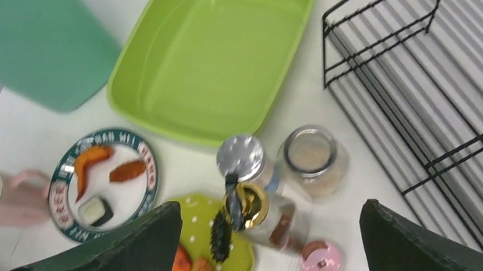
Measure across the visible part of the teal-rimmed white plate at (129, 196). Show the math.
Real size ≈ 19.5 cm
Opposite edges: (50, 207), (153, 155)
Size in the image = √((153 − 50)² + (207 − 155)²) = 115 px
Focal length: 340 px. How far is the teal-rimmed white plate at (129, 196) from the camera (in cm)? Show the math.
Distance from the camera = focal length × real size / size in the image = 340 × 19.5 / 115 = 57.7 cm
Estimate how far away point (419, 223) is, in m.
0.476
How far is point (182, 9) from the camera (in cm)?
63.6
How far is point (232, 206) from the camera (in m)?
0.225
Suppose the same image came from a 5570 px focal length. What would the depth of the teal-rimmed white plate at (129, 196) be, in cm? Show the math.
Distance from the camera = focal length × real size / size in the image = 5570 × 19.5 / 115 = 944.5 cm
